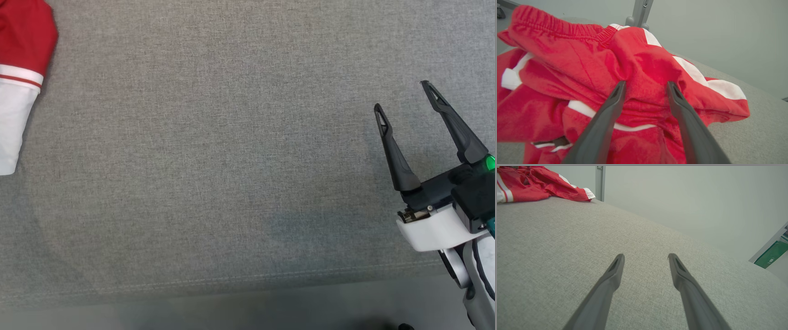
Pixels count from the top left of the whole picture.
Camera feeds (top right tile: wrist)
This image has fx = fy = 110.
Estimate how far from the lens point (739,15) is. (Unit: inches) Answer: 14.0
What depth would a depth sensor at the camera report for point (767,76) (inches)? Answer: 18.6
Where along the depth axis is point (745,136), counting from the camera (inches)? Answer: 5.7
